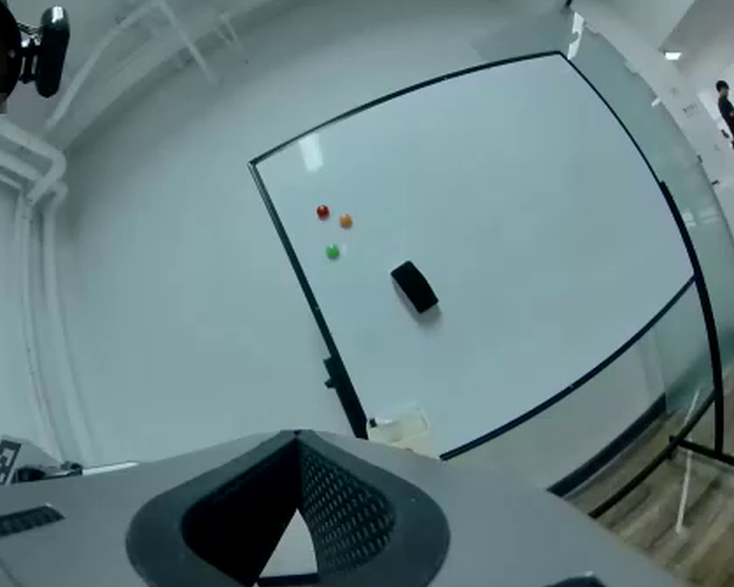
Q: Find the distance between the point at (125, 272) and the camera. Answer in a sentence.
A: The point at (125, 272) sits about 1108 mm away.
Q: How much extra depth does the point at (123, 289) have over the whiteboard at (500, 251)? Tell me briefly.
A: Looks like 485 mm.
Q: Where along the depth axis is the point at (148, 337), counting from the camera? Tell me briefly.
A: 1052 mm.
